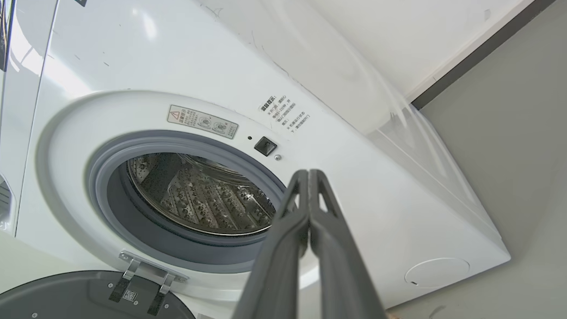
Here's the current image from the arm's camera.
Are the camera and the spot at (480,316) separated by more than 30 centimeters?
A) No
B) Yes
B
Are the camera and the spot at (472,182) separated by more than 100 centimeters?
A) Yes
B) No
B
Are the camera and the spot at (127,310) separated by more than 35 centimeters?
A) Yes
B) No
A
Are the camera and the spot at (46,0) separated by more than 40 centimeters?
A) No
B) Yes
A
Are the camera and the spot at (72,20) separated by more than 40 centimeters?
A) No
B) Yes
A
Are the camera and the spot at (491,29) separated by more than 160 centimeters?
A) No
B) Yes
A
